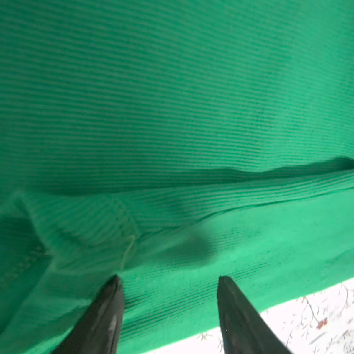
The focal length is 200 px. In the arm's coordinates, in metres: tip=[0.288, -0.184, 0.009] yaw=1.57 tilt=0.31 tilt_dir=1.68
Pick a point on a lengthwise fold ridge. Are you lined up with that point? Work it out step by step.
Lengthwise fold ridge: pixel (243, 189)
Going straight down, the gripper lands at: (167, 278)
Offset right in the picture ≈ 0.035 m
Offset up in the picture ≈ 0.042 m
Picture right, in the arm's axes = (cos(yaw), sin(yaw)) = (cos(1.57), sin(1.57)) = (0.001, 1.000)
Picture up, in the arm's axes = (-sin(yaw), cos(yaw)) = (-1.000, 0.001)
Move = offset right × picture right + offset up × picture up = 0.035 × (0.001, 1.000) + 0.042 × (-1.000, 0.001) = (-0.042, 0.035) m
New position = tip + move = (0.288, -0.184) + (-0.042, 0.035) = (0.246, -0.149) m
Distance to move = √((-0.042)² + 0.035²) = 0.055 m
Lined up (within 0.02 m)? 0.055 ≥ 0.02, so no
